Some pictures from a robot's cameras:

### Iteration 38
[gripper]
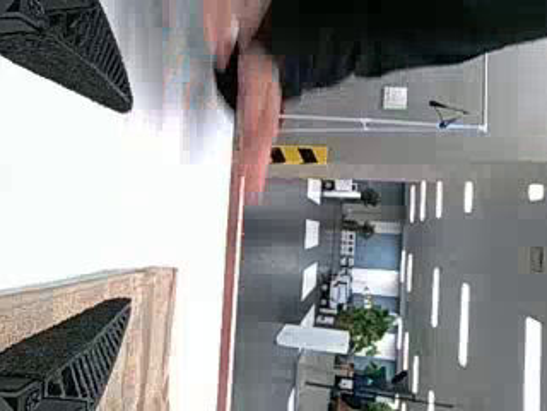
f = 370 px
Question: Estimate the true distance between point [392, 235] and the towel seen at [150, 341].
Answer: 46.0 ft

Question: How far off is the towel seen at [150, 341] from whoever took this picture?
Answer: 1.3 ft


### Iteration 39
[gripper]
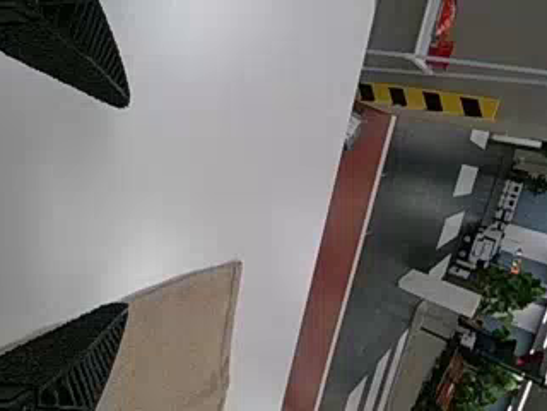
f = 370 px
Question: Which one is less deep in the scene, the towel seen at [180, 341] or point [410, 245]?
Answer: the towel seen at [180, 341]

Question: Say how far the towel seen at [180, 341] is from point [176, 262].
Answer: 0.3 ft

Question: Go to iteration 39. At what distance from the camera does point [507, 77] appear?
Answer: 5.3 ft

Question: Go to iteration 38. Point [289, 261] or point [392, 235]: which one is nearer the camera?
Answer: point [289, 261]

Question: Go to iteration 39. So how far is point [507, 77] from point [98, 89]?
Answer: 6.2 ft

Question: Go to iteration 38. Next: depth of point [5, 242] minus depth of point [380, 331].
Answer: -28.4 ft

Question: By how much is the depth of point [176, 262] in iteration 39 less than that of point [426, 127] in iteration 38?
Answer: 5.5 ft

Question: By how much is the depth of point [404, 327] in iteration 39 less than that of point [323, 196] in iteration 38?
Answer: 11.2 ft

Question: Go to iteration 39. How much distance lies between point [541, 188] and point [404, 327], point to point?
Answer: 30.0 ft

